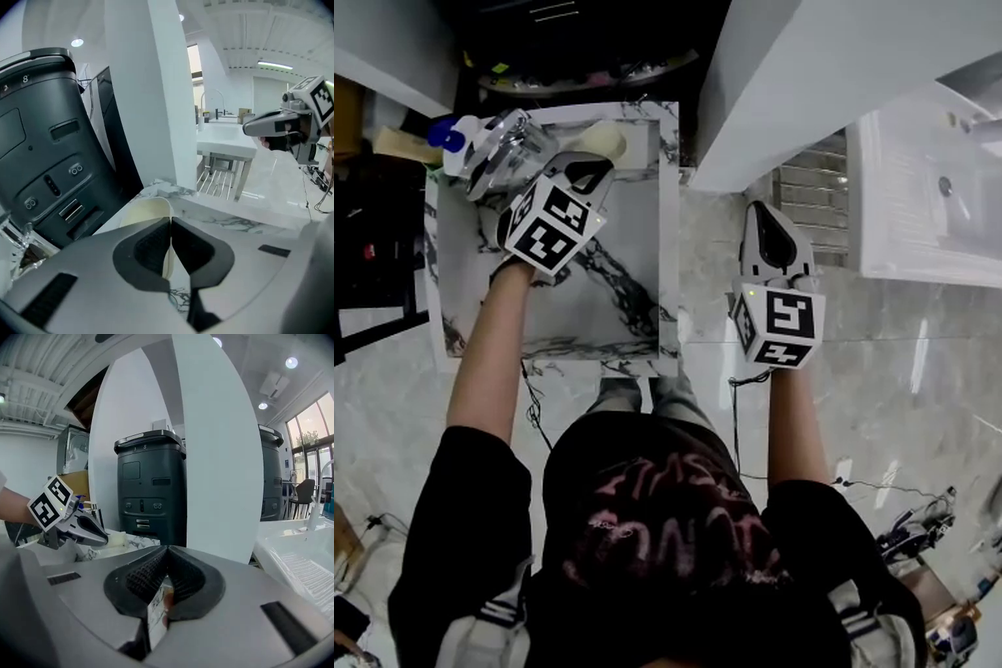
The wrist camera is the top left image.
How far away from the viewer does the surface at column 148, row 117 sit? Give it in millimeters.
277

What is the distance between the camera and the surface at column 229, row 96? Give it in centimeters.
339.1

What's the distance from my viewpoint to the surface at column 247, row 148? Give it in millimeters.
354

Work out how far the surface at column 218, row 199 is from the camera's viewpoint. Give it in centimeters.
16.6

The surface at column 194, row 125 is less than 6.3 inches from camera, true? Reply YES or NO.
NO

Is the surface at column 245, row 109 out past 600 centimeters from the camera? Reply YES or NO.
NO

